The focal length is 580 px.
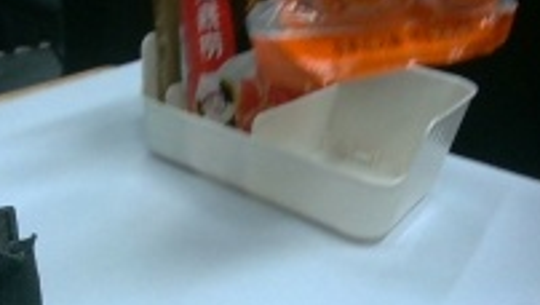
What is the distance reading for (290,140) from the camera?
467 mm

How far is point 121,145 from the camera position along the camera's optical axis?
0.491m

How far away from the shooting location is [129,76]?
65.3 centimetres

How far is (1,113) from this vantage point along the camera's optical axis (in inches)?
20.40

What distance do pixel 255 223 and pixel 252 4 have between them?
0.160m

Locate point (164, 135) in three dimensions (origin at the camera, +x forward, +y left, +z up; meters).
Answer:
(0.458, 0.083, 0.013)

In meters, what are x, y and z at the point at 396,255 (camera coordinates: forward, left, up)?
(0.395, -0.086, -0.071)

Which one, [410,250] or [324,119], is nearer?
[410,250]

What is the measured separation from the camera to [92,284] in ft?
1.062

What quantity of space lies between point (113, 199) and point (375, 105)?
0.228 metres

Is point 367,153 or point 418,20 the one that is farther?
point 367,153

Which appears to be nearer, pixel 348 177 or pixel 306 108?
pixel 348 177

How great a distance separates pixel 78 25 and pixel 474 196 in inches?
51.91

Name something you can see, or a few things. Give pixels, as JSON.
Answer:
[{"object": "white bin", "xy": [351, 161]}]

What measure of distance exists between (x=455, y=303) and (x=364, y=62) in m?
0.158

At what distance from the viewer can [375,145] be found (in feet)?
1.647

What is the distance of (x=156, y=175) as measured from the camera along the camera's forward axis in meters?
0.453

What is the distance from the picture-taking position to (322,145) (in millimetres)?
511
